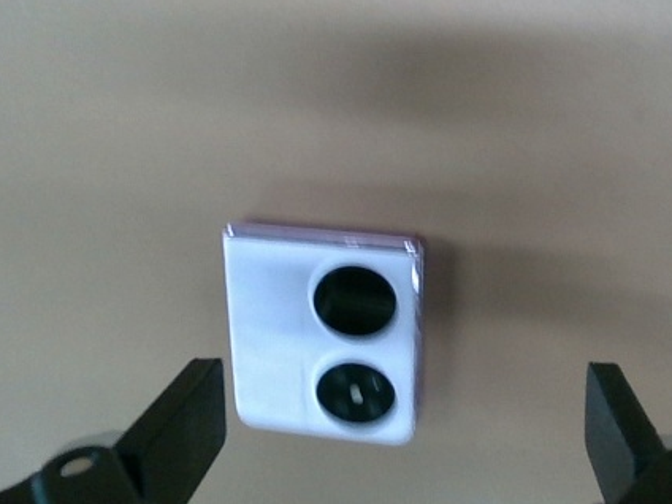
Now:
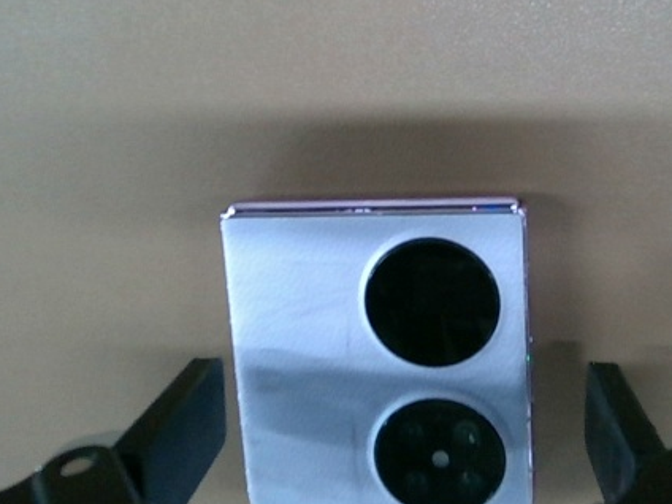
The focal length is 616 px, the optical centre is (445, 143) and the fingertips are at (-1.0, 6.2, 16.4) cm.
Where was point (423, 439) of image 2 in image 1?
[346, 383]
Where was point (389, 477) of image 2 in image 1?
[323, 403]
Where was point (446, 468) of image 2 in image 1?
[359, 400]
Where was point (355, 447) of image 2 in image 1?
[303, 384]
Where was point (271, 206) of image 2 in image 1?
[256, 231]
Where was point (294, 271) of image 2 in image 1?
[268, 276]
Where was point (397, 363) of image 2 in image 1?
[332, 337]
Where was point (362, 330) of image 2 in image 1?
[310, 315]
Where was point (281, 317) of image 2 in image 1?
[259, 304]
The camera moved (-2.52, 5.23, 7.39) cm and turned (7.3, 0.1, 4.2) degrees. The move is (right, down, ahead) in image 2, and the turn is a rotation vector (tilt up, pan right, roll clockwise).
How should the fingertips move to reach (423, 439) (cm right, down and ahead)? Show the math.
Same point in image 1: (346, 383)
Lens distortion: small
Without the rotation = (346, 383) rotated by (-7.3, -0.1, -4.2) degrees = (361, 486)
Disparity in x = 361 - 423 = -62 px
Pixels from centre = 361 - 445 = -84 px
Depth = (focal length · move right - pixels from centre · move ahead) / disparity = (616 · (-2.52) - (-84) · 7.39) / (-62) = (-1552.32 - (-620.76)) / (-62) = -931.56 / (-62) = 15.0 cm
Right of the camera = (x - centre x) · depth / focal length = (423 - 445) · 15.0 / 616 = -0.5 cm
Down from the camera = (y - centre y) · depth / focal length = (439 - 143) · 15.0 / 616 = 7.2 cm
From the fingertips = (right, down, depth) - fingertips = (-0.5, 7.2, 15.0) - (-1.0, 6.2, 16.4) = (0.5, 1.0, -1.4) cm
Would closing now pinch that exact spot? yes
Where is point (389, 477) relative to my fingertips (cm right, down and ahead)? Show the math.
Same point in image 1: (323, 403)
Lens distortion: small
Without the rotation = (323, 403) rotated by (-7.3, -0.1, -4.2) degrees = (337, 510)
Disparity in x = 337 - 389 = -52 px
Pixels from centre = 337 - 445 = -108 px
Depth = (focal length · move right - pixels from centre · move ahead) / disparity = (616 · (-2.52) - (-108) · 7.39) / (-52) = (-1552.32 - (-798.12)) / (-52) = -754.2 / (-52) = 14.5 cm
Right of the camera = (x - centre x) · depth / focal length = (389 - 445) · 14.5 / 616 = -1.3 cm
Down from the camera = (y - centre y) · depth / focal length = (477 - 143) · 14.5 / 616 = 7.9 cm
From the fingertips = (right, down, depth) - fingertips = (-1.3, 7.9, 14.5) - (-1.0, 6.2, 16.4) = (-0.3, 1.7, -1.9) cm
Would closing now pinch that exact spot? maybe
